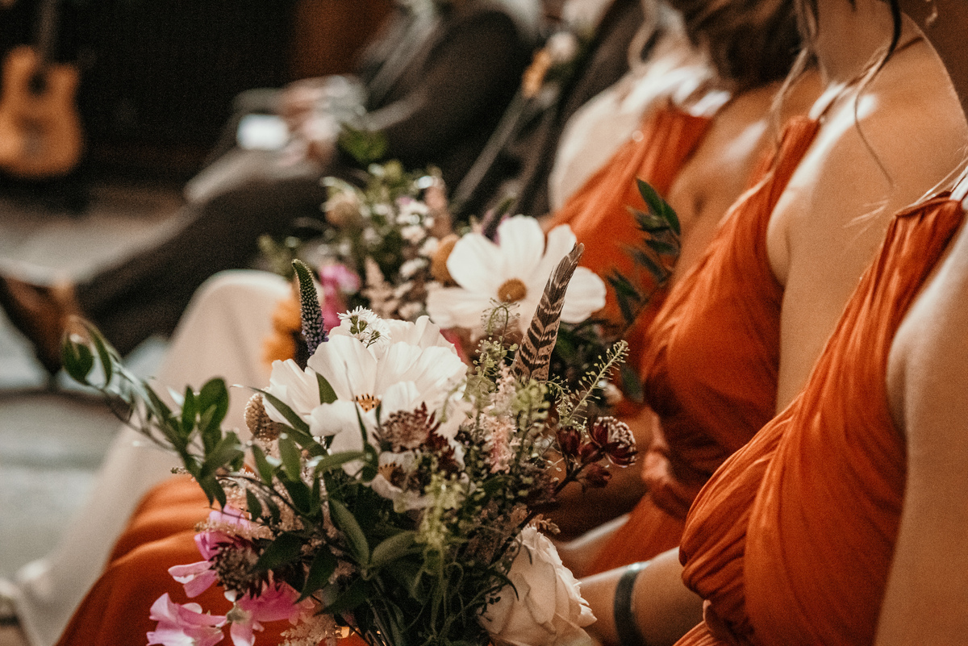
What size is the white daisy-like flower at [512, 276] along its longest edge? ~10.0 centimeters.
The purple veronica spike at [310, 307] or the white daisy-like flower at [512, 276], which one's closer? The purple veronica spike.
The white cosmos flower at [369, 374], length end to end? ~9.7 centimeters.
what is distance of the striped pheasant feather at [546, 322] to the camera ~72.6 centimeters.
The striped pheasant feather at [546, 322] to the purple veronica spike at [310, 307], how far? ~12.1 centimeters.
